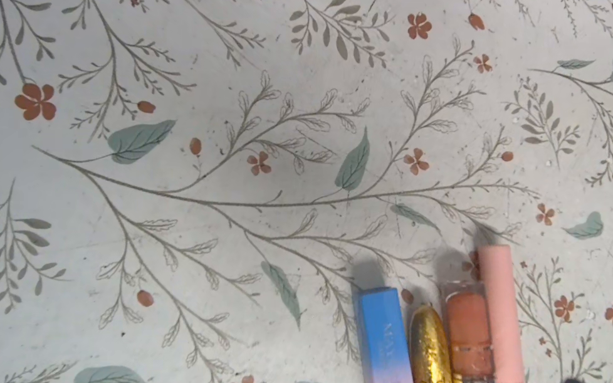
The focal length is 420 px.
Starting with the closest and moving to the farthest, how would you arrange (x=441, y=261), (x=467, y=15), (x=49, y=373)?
(x=49, y=373), (x=441, y=261), (x=467, y=15)

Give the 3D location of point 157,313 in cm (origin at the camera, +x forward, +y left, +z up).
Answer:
(20.8, 6.8, -5.3)

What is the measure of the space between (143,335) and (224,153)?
0.09 meters

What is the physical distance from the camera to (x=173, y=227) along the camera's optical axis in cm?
21.4

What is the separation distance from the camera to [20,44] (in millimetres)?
218

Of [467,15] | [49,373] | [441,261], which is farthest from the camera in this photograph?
[467,15]

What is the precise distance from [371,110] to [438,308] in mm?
107

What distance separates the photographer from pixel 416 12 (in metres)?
0.25

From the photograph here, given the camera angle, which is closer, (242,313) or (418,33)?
(242,313)

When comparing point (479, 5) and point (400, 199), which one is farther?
point (479, 5)

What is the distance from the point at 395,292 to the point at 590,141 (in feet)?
0.53

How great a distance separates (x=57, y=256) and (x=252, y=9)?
15.2 cm

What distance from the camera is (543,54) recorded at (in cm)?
25.5

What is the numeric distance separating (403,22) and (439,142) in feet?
0.24

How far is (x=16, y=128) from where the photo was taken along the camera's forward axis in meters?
0.21

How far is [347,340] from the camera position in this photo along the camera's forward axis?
216mm

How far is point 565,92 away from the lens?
0.25 m

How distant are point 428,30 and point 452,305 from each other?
150mm

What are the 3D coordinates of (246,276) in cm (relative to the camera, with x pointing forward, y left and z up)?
(21.5, 2.8, -3.8)

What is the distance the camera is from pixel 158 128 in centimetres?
22.0

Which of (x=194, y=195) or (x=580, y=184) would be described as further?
(x=580, y=184)

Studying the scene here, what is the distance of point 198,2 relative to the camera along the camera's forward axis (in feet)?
0.76

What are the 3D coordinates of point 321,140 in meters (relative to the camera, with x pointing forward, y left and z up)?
(0.229, -0.009, 0.027)
